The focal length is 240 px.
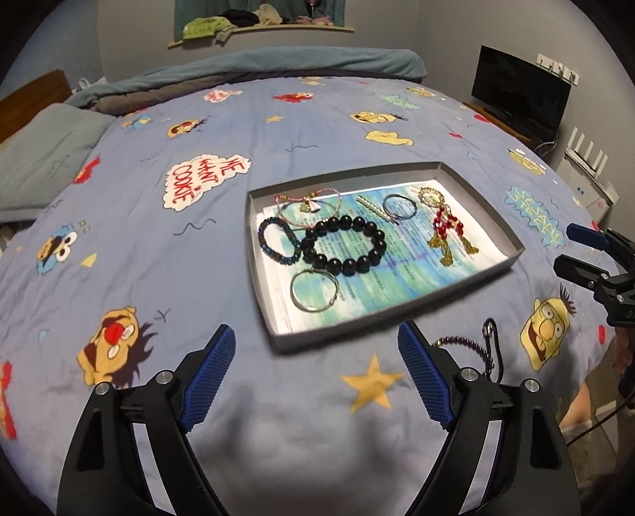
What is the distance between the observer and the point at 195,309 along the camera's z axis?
0.212m

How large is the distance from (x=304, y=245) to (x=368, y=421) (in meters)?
0.178

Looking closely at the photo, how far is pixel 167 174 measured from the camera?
0.356m

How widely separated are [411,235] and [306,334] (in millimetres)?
178

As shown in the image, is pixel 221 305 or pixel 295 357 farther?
pixel 221 305

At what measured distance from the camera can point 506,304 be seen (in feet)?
0.682

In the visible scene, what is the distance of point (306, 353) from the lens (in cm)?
18.9

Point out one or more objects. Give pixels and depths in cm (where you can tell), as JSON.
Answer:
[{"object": "blue bracelet", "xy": [277, 243]}, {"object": "black bead bracelet", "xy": [343, 245]}, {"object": "bed", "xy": [198, 278], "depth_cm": 23.4}, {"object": "tray", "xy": [512, 254]}, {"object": "silver bangle", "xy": [314, 288]}]

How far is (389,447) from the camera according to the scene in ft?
0.485

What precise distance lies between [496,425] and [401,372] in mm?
124

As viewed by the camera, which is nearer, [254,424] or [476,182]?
[254,424]

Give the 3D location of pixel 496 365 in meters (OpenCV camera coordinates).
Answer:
(0.175, 0.101, 0.177)

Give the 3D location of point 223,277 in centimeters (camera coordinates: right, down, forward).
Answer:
(-9.6, 1.5, 23.7)

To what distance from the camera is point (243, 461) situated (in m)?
0.131

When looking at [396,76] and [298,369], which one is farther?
[396,76]

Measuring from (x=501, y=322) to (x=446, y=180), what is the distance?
226 mm

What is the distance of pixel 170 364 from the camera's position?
0.170m

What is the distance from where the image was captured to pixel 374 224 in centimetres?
26.6
